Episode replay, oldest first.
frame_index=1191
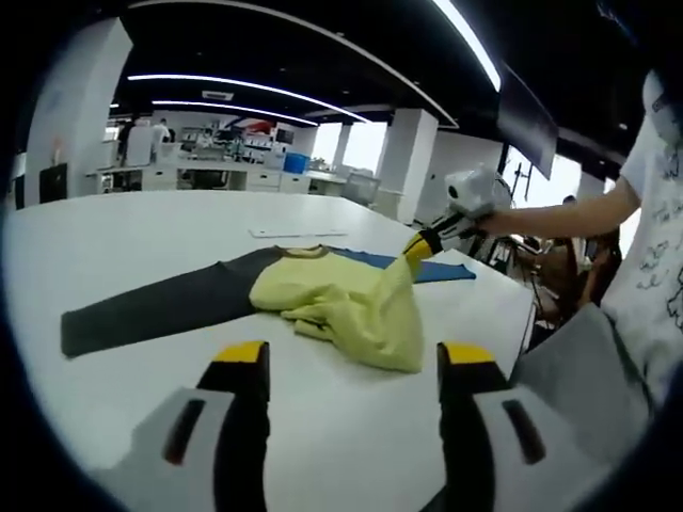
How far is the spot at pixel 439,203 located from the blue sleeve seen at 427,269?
4.952 meters
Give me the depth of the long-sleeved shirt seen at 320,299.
0.303 meters
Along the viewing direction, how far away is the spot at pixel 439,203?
5.002 meters
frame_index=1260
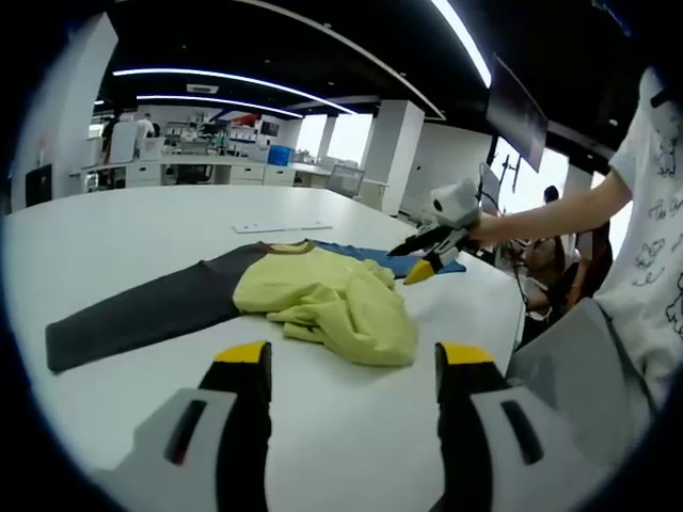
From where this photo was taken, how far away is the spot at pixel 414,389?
0.215 meters
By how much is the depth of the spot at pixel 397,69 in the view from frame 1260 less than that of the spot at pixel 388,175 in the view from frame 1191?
1.919 meters
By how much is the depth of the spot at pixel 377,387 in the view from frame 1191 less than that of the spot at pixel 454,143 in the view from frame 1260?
4.204 meters
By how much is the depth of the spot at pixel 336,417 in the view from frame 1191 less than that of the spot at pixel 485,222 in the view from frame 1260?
0.167 meters
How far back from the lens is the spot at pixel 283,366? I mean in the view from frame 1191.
0.217 meters
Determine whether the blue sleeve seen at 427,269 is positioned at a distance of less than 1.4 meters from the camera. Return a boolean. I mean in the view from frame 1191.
True
